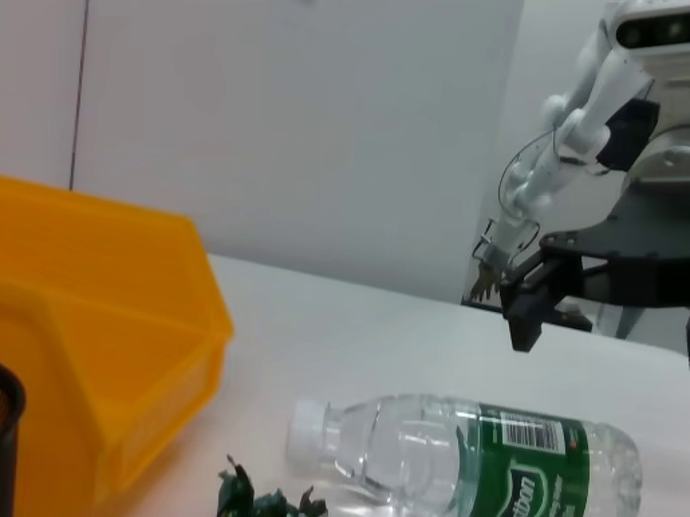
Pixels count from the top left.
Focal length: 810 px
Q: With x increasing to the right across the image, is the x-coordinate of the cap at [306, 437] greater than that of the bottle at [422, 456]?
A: no
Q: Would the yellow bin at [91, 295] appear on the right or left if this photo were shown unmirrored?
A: left
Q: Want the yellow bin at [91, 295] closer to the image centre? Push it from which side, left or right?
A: left
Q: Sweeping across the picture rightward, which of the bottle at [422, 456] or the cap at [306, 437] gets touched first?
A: the cap
